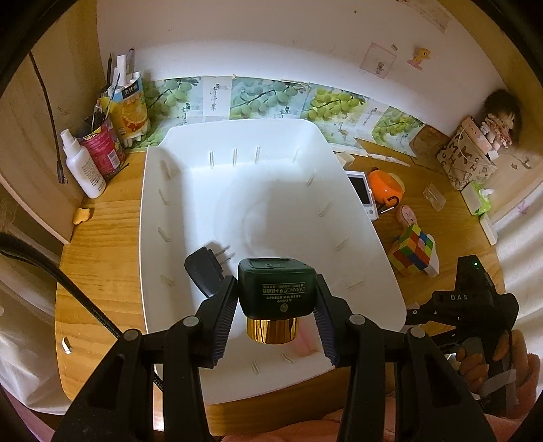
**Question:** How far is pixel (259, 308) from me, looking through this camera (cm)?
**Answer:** approximately 9.1 cm

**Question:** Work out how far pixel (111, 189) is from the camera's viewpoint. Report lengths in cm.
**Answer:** approximately 27.2 cm

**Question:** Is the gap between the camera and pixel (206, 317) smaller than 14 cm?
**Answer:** yes

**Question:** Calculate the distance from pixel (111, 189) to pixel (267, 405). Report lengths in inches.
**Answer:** approximately 15.5 in

